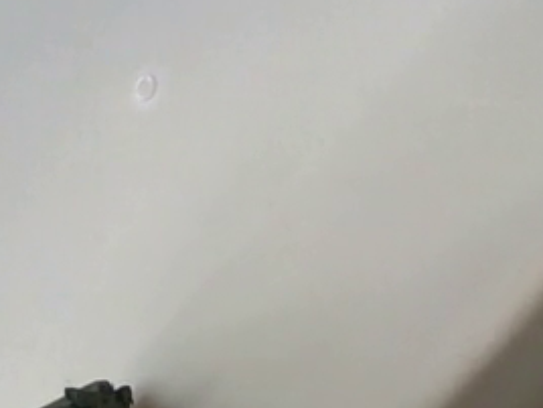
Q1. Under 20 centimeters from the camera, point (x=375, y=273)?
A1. Yes.

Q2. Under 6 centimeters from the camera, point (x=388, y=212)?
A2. No.

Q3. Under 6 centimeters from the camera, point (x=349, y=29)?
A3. No.

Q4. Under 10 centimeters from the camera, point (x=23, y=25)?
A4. No.

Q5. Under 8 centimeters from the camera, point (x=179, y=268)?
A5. No.

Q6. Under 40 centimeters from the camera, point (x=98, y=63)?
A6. Yes.

